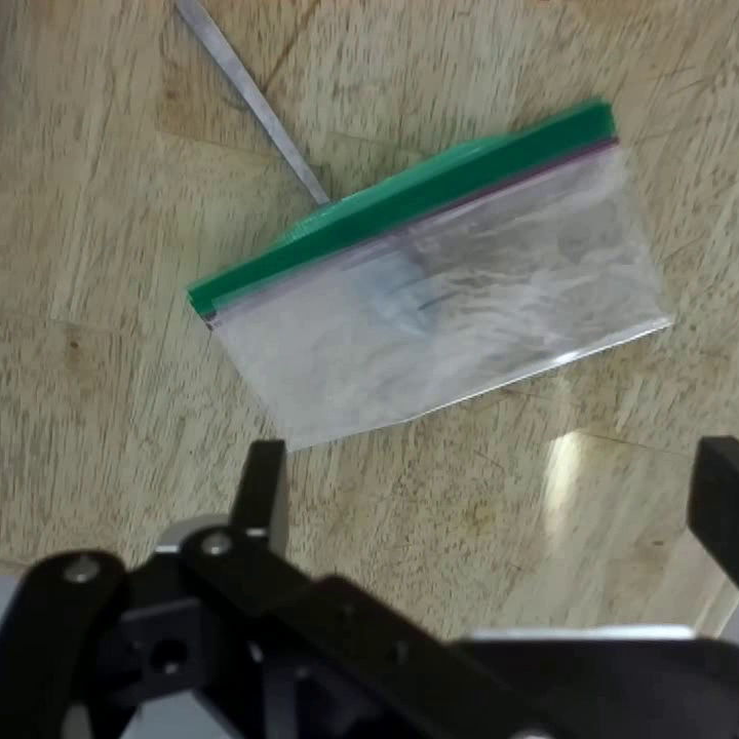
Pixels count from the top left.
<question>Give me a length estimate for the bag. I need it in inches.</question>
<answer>6.5 inches.</answer>
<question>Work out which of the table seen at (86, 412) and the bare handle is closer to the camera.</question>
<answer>The bare handle.</answer>
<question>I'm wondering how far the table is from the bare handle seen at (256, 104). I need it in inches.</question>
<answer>6.2 inches.</answer>
